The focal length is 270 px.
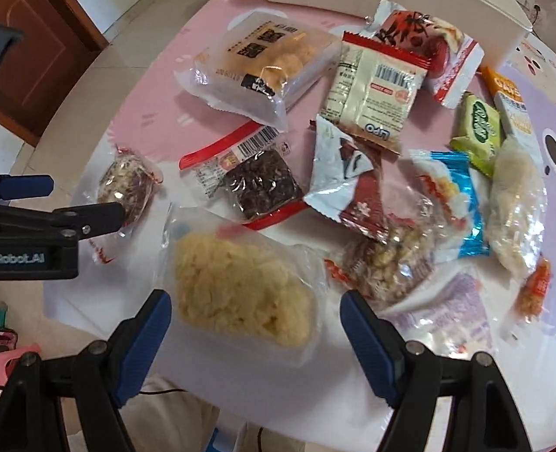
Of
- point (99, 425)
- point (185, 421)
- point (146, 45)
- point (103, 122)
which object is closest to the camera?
point (99, 425)

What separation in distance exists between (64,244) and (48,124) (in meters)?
1.873

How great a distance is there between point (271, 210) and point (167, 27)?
5.895 feet

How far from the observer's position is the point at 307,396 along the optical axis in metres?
0.141

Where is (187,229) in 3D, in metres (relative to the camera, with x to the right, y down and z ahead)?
(-0.060, 0.003, 0.171)

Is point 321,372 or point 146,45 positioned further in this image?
point 146,45

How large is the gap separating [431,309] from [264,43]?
0.198 metres

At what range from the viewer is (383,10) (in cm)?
16.1

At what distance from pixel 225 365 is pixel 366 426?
0.104 m

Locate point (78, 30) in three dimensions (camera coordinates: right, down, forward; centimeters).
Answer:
(-134.5, -136.2, 105.6)

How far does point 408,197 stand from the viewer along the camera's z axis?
16.6 centimetres

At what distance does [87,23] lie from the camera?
1027 mm

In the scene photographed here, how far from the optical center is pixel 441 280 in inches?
5.93

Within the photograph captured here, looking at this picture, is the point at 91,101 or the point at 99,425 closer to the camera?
the point at 99,425

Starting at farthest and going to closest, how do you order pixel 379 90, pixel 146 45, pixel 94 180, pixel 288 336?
pixel 146 45
pixel 94 180
pixel 379 90
pixel 288 336

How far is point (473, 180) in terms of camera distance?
0.163m

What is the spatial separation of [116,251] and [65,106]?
1778mm

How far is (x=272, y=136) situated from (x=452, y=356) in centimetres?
18.3

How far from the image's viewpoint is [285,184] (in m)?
0.158

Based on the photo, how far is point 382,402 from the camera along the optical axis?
5.30 inches

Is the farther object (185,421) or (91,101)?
(91,101)

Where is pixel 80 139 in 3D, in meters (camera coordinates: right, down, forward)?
(-1.029, -0.457, 1.062)

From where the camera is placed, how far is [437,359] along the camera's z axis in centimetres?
6.7
